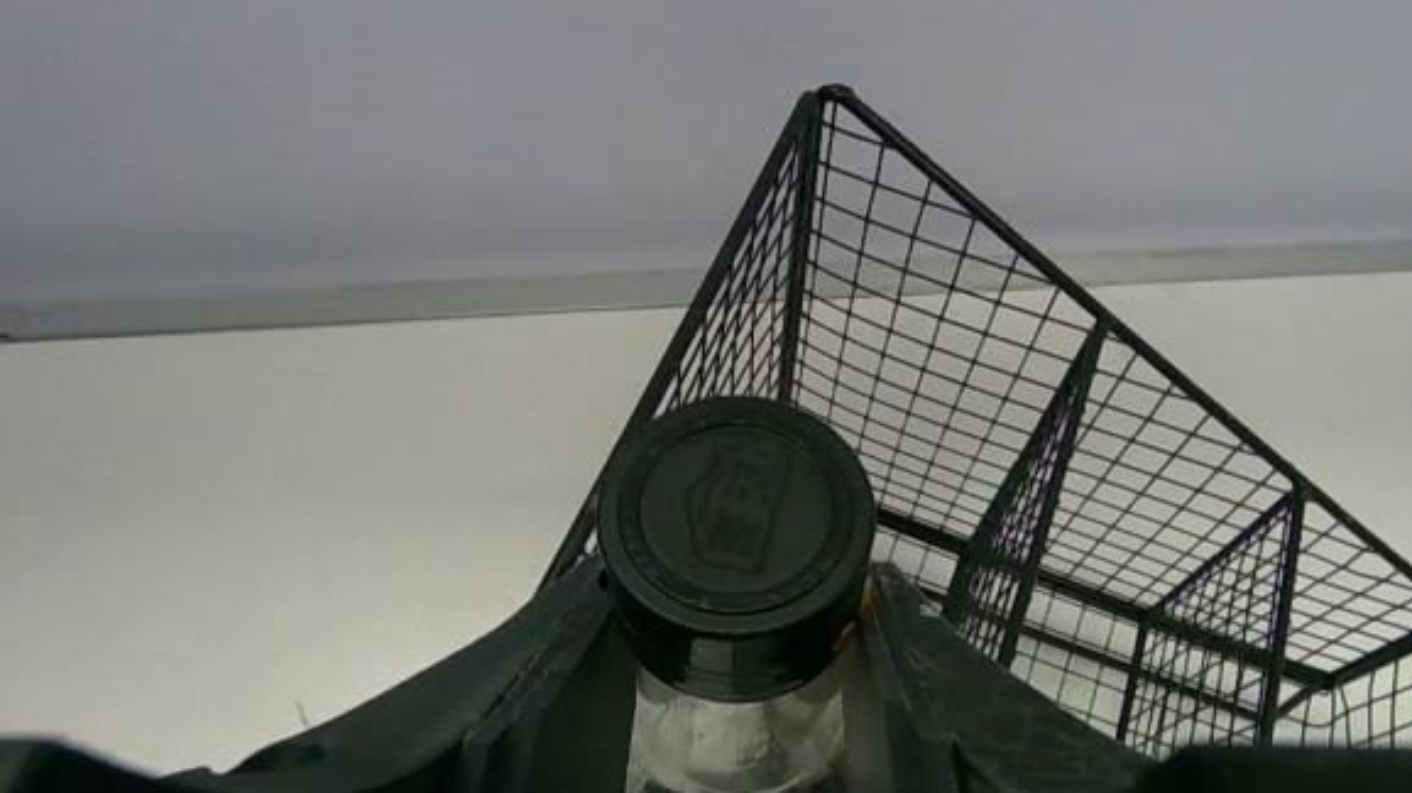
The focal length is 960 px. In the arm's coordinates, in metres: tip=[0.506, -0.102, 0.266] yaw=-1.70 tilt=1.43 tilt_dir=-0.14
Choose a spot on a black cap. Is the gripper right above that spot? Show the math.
Black cap: at (737, 505)
Spot straight below the gripper: (737, 579)
Offset right in the image ≈ -0.002 m
Offset up in the image ≈ -0.010 m (measured parallel to the ground, though from here the point appears above the landing spot)
Image right, in the arm's axes = (cos(yaw), sin(yaw)) = (cos(-1.70), sin(-1.70)) = (-0.129, -0.992)
Image up, in the arm's axes = (-sin(yaw), cos(yaw)) = (0.992, -0.129)
Move = offset right × image right + offset up × image up = -0.002 × (-0.129, -0.992) + (-0.010) × (0.992, -0.129) = (-0.010, 0.003) m
Target = tip + move = (0.506, -0.102) + (-0.010, 0.003) = (0.496, -0.099) m
Distance to move = √((-0.010)² + 0.003²) = 0.010 m
Lined up (within 0.02 m)? 0.010 < 0.02, so yes
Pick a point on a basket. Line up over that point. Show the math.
Basket: at (1095, 522)
Spot straight below the gripper: (737, 579)
Offset right in the image ≈ 0.167 m
Offset up in the image ≈ 0.140 m
Image right, in the arm's axes = (cos(yaw), sin(yaw)) = (cos(-1.70), sin(-1.70)) = (-0.129, -0.992)
Image up, in the arm's axes = (-sin(yaw), cos(yaw)) = (0.992, -0.129)
Move = offset right × image right + offset up × image up = 0.167 × (-0.129, -0.992) + 0.140 × (0.992, -0.129) = (0.117, -0.184) m
Target = tip + move = (0.506, -0.102) + (0.117, -0.184) = (0.623, -0.286) m
Distance to move = √(0.117² + (-0.184)²) = 0.218 m
Lined up before the move (within 0.02 m)? 0.218 ≥ 0.02, so no
